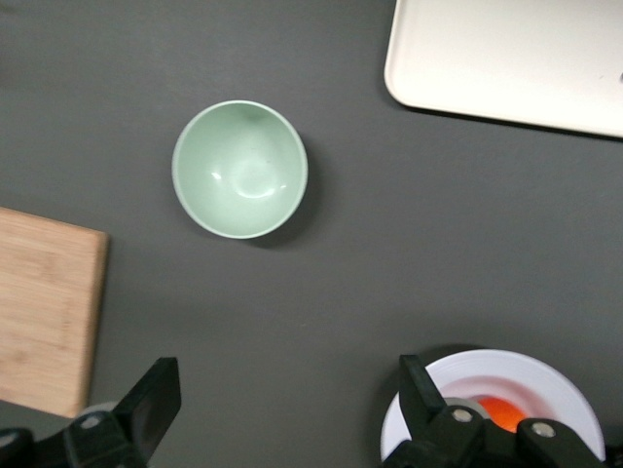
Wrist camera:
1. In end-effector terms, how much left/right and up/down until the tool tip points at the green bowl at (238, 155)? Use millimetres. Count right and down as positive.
(-74, -131)
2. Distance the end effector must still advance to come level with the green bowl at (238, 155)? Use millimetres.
265
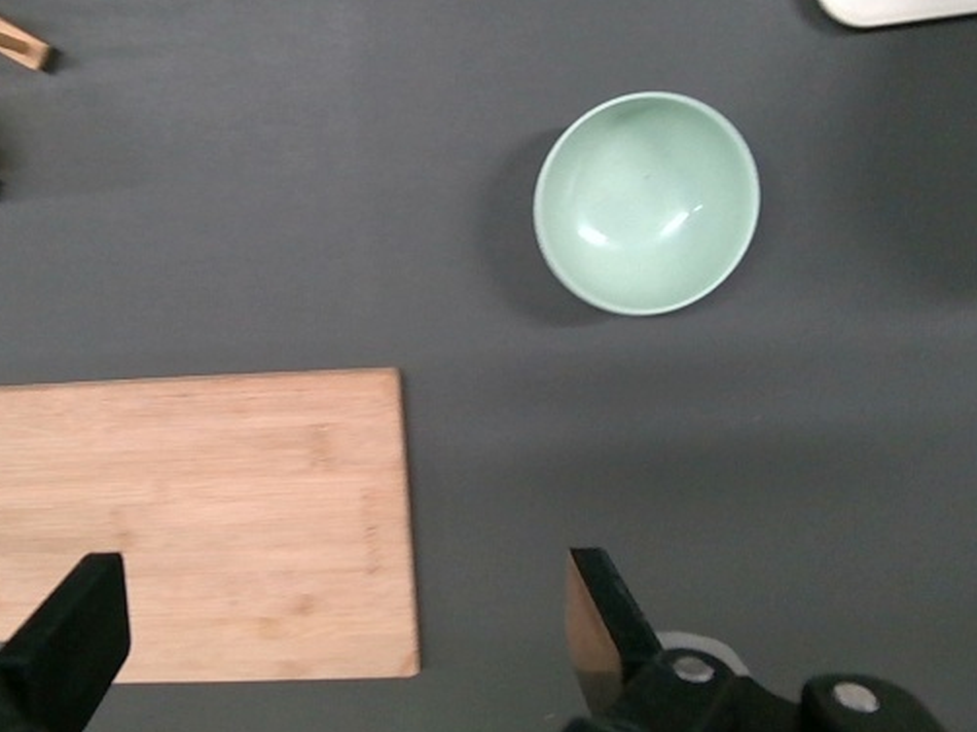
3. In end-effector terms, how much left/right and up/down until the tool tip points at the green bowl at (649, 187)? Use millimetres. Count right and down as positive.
(+178, -116)
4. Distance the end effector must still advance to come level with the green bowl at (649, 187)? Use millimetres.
350
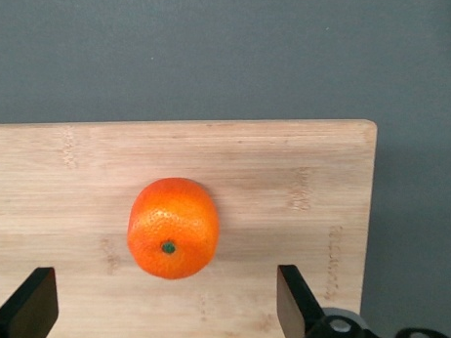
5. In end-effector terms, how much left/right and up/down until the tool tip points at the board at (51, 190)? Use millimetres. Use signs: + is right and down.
(-104, -16)
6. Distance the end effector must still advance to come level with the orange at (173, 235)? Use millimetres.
86
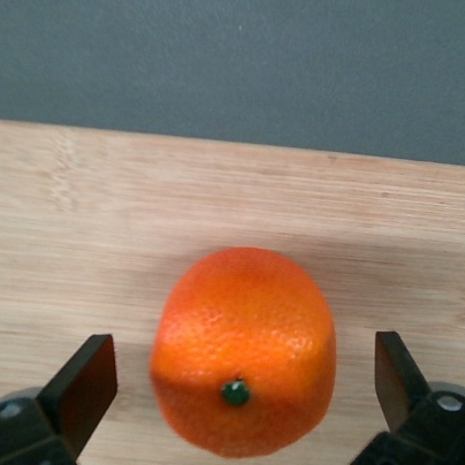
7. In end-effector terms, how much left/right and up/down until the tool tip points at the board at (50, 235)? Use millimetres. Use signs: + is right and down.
(-85, -42)
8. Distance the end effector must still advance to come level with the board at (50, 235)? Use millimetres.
27
